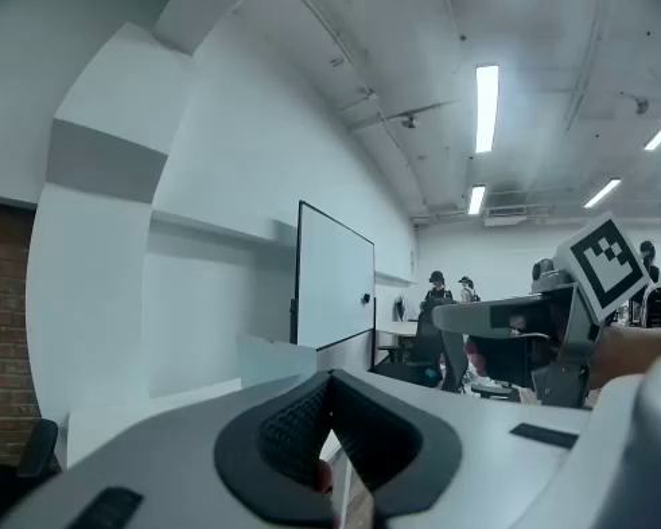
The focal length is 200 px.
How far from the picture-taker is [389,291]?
131.83 inches

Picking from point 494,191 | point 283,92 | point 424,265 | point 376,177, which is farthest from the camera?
point 424,265

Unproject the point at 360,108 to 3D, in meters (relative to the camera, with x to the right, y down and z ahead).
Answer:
(0.323, -1.668, 1.882)

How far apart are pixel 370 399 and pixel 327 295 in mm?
1264

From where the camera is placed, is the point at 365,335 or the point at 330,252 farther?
the point at 365,335

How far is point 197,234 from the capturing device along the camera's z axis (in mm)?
902

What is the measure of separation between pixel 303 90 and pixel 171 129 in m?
1.46

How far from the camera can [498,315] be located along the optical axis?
13.9 centimetres

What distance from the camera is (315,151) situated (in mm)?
1583

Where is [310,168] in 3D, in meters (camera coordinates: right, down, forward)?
(-0.152, -0.742, 1.497)

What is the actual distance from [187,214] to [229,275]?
1.363 feet

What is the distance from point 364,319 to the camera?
181.1cm

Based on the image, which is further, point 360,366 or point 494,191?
point 494,191

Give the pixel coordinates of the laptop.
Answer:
(273, 357)

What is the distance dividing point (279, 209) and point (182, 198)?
570 millimetres

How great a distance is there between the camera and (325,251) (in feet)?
4.36

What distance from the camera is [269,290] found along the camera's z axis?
1.28 meters

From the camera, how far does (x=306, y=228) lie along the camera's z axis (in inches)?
46.35
